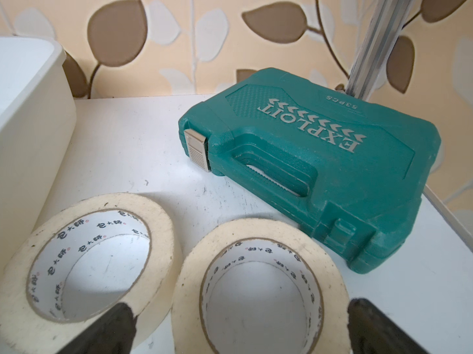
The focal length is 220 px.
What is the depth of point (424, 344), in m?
0.160
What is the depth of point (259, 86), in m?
0.293
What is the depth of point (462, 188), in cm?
27.9
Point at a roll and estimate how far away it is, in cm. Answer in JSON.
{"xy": [259, 305], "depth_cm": 17.4}
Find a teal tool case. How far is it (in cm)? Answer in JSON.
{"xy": [346, 155], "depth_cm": 21.1}
